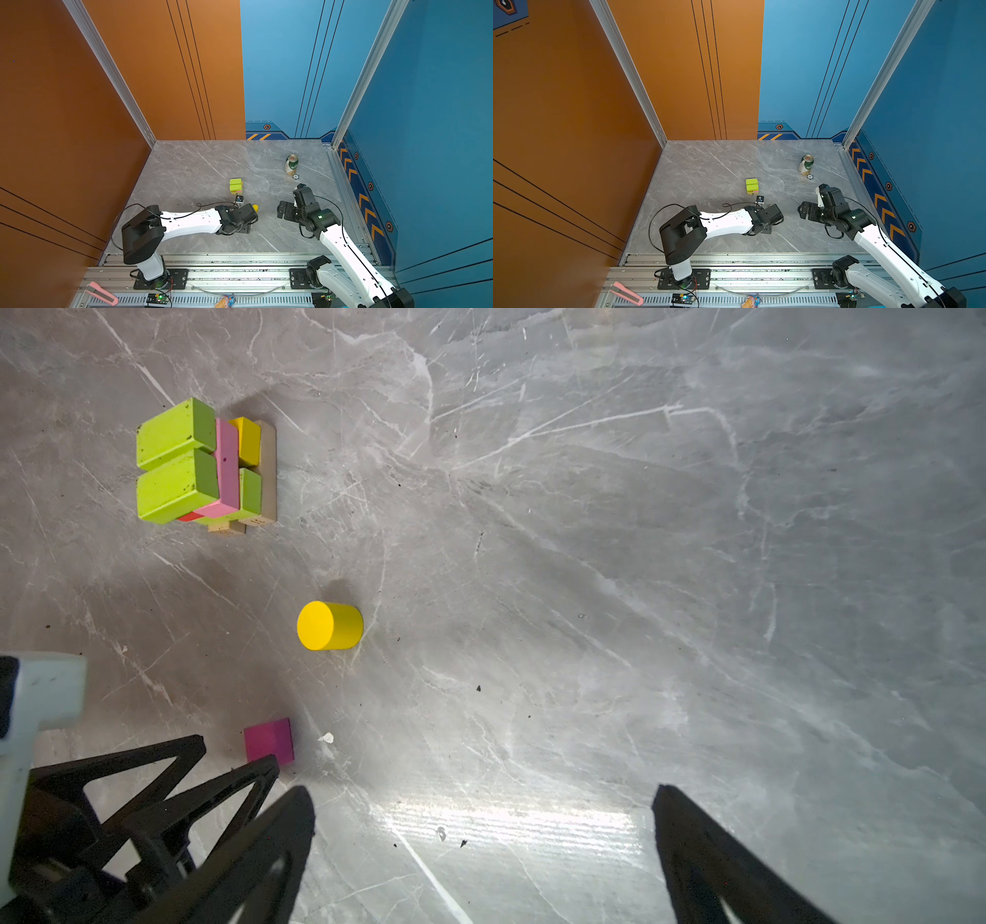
Query: relative position of the tower at column 196, row 462 wrt fingertips in gripper coords
Round it. Don't use digits.
Result: left seven inches, up three inches, forward seven inches
